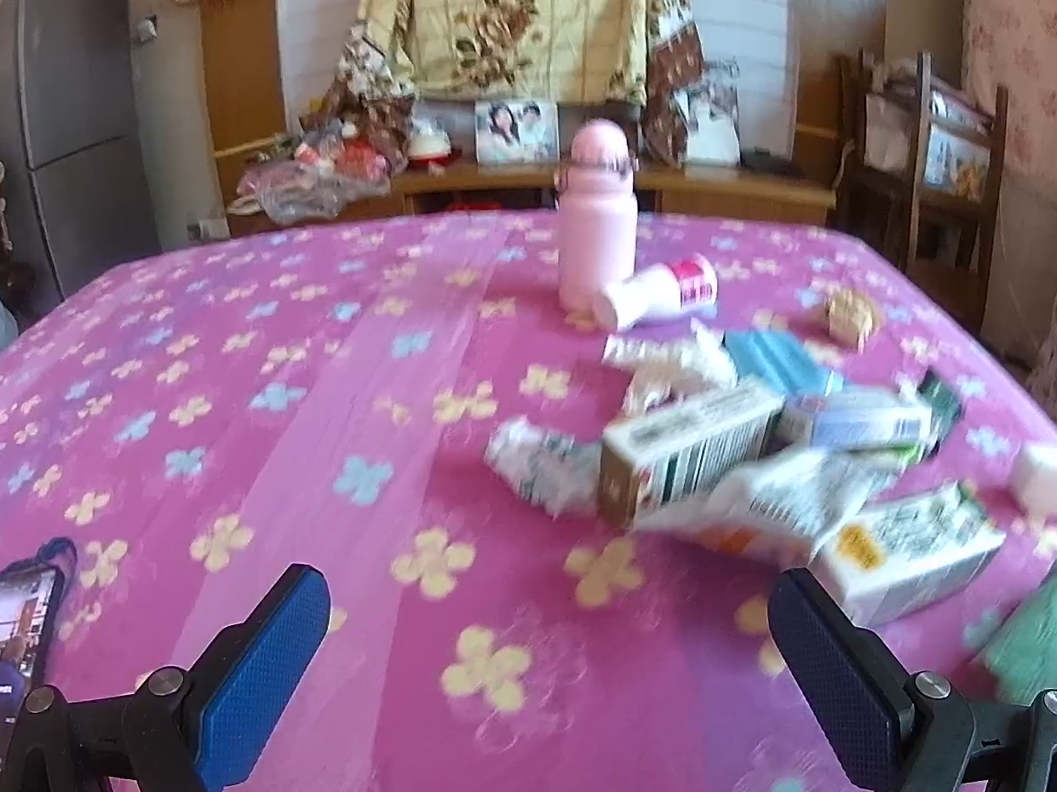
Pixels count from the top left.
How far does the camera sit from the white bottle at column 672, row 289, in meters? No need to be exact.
Roughly 0.42 m
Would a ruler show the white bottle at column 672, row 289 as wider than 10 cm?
No
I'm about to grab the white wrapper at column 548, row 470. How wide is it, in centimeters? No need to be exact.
Roughly 4 cm
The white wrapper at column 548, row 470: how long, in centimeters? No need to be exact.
Roughly 6 cm
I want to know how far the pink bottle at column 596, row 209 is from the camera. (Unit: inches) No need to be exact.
Roughly 16 in
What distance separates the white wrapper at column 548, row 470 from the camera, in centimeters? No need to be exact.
Roughly 26 cm
